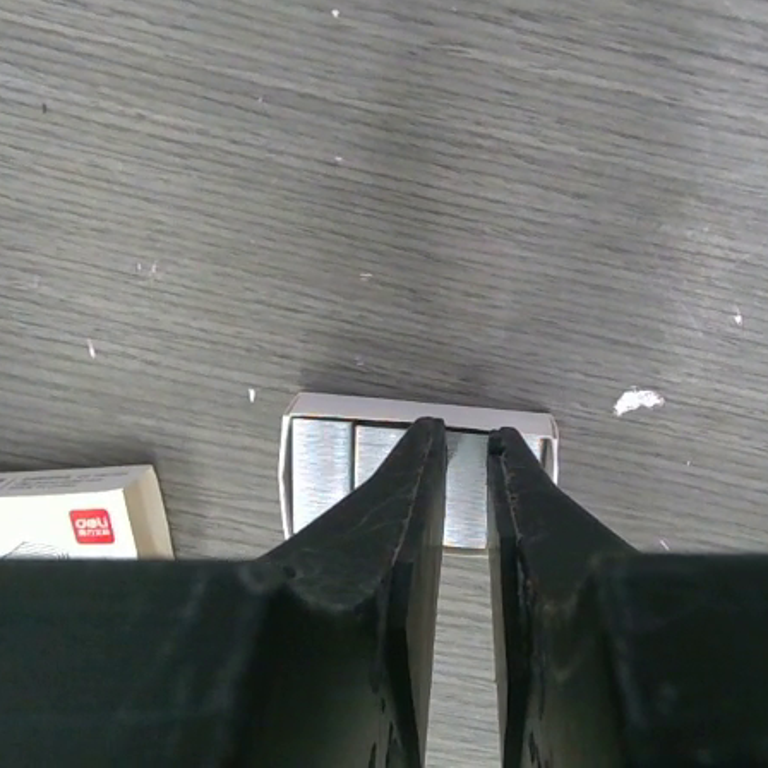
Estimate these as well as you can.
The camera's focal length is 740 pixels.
Compared with the fingertips, the white carton located at (64, 515) sits off to the side by 3.3 in to the left.
